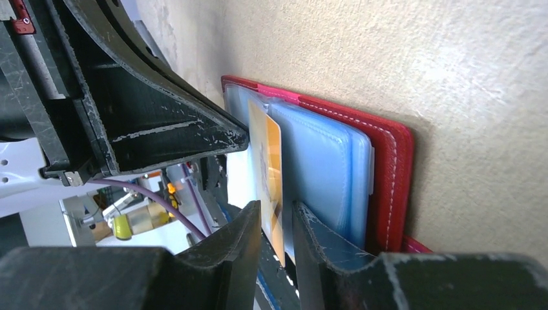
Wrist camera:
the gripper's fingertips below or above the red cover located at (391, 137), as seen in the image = Below.
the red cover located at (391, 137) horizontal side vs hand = Right.
